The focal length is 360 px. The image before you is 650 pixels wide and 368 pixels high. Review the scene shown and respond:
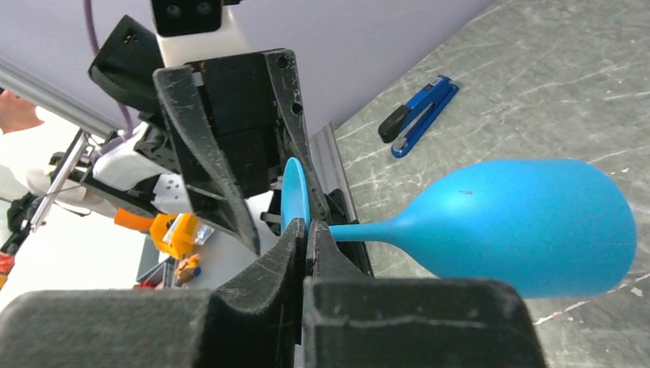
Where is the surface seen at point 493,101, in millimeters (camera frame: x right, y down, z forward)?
(252, -123, 536)

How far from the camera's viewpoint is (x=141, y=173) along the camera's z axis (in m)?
0.479

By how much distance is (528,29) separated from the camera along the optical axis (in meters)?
0.555

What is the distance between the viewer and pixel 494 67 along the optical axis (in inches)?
22.18

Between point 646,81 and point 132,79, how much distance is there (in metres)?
0.530

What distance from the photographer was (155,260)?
2.743 metres

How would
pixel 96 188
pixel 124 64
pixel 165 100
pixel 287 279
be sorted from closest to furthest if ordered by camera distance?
pixel 287 279 < pixel 165 100 < pixel 124 64 < pixel 96 188

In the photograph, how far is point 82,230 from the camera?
9.154 ft

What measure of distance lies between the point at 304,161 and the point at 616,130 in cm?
38.6

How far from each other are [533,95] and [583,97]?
0.062 metres

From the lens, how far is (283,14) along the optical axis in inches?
24.55

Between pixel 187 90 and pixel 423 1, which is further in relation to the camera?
pixel 423 1

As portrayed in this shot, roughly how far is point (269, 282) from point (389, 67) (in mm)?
707

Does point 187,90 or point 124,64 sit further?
point 124,64

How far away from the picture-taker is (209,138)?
0.213m

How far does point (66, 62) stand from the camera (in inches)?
24.33

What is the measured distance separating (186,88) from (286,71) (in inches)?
2.55

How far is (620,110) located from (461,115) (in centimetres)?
20.0

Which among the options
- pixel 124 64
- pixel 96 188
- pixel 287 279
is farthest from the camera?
pixel 96 188

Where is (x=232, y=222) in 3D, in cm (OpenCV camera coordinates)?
(-5.7, 2.3, 22.1)

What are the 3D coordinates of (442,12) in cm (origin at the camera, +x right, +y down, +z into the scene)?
(21.8, -31.8, 66.3)

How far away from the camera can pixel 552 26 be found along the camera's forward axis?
1.732 ft

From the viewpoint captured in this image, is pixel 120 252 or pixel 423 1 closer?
pixel 423 1
